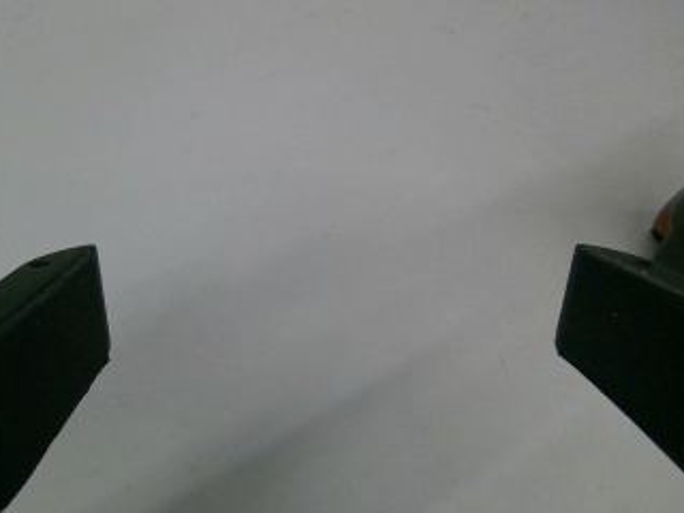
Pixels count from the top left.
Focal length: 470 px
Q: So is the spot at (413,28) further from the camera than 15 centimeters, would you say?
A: yes
